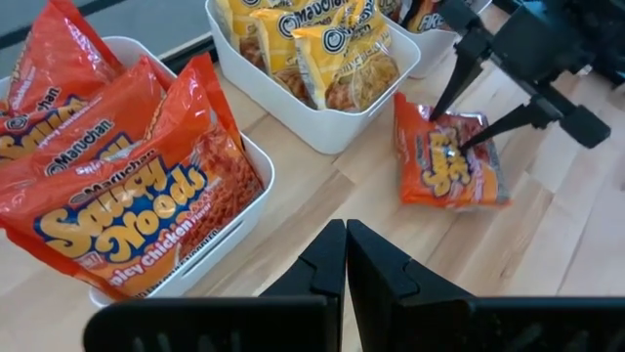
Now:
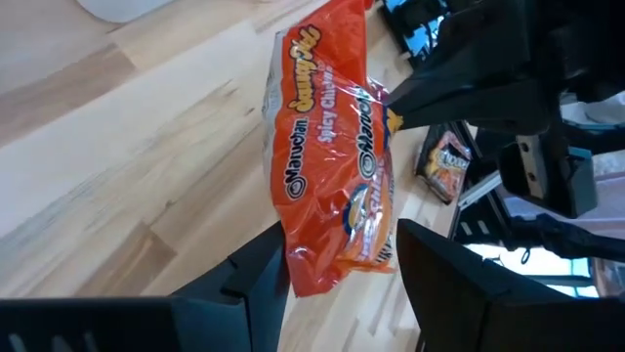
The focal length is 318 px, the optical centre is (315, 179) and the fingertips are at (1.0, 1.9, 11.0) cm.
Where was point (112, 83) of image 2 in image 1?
[340, 200]
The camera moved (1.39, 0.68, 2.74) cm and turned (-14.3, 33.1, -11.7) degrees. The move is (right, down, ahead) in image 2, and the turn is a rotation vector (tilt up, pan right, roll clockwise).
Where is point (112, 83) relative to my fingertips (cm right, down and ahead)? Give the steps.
Same point in image 1: (340, 200)
Lens distortion: small, but there's too little parallax to triangulate reliably
Estimated depth ≈ 25.2 cm
Right of the camera ≈ -16.3 cm
Down from the camera ≈ -7.7 cm
From the fingertips = (right, down, depth) - fingertips = (-16.3, -7.7, 25.2) - (1.0, 1.9, 11.0) = (-17.3, -9.6, 14.2) cm
Between the fingers? no
